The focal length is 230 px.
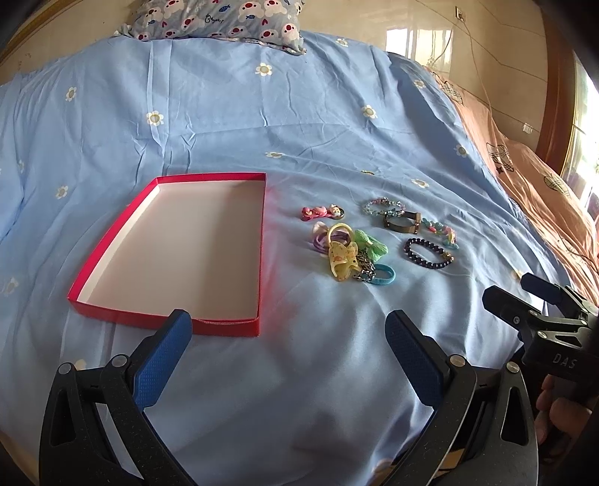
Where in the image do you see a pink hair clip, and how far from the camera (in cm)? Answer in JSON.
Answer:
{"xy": [322, 212], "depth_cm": 32.2}

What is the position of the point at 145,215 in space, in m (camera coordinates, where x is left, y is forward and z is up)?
(0.229, 0.318, 0.049)

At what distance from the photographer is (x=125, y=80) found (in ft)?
1.193

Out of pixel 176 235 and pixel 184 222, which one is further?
pixel 184 222

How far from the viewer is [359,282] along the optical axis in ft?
0.759

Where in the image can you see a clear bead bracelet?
[382, 205]

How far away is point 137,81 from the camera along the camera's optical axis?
0.384 m

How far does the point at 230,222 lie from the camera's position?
1.027 feet

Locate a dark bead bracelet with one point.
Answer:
(428, 253)

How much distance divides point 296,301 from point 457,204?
0.405 m

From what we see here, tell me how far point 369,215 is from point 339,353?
0.235 meters

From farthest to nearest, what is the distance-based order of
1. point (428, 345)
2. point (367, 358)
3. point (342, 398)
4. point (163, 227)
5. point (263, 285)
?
point (163, 227)
point (263, 285)
point (367, 358)
point (342, 398)
point (428, 345)

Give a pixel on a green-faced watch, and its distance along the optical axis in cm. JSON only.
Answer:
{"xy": [401, 220], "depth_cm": 33.4}

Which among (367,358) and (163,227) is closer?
(367,358)

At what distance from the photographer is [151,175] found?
443mm

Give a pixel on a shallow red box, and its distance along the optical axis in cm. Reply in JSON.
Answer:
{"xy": [112, 235], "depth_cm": 24.0}

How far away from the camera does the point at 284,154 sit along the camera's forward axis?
1.646 feet

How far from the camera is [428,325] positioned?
0.589 feet

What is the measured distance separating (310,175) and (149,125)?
0.418m

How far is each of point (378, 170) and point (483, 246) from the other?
0.289 m

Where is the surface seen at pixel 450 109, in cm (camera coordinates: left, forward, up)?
(-56.4, 55.2, 47.8)

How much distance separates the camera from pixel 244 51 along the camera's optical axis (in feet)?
1.536
